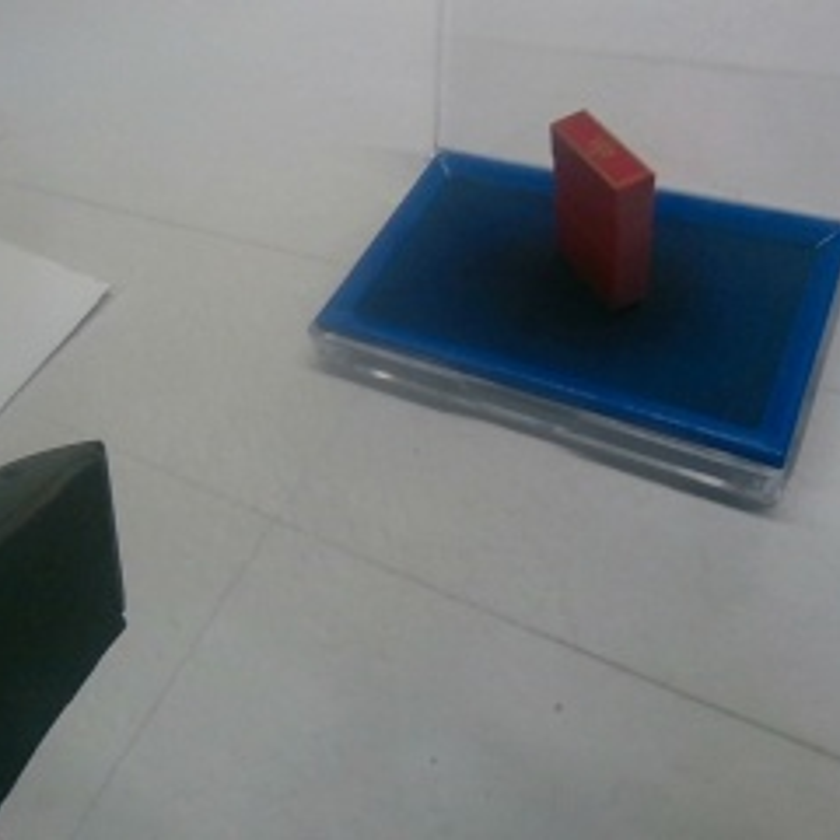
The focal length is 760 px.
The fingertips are 8.2 cm off the work surface.
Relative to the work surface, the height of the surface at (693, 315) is 1.6 cm.
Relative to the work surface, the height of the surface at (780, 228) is 1.7 cm.
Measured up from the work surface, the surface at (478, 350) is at 1.6 cm.
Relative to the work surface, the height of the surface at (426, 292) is 1.6 cm.
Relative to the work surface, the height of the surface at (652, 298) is 1.5 cm.
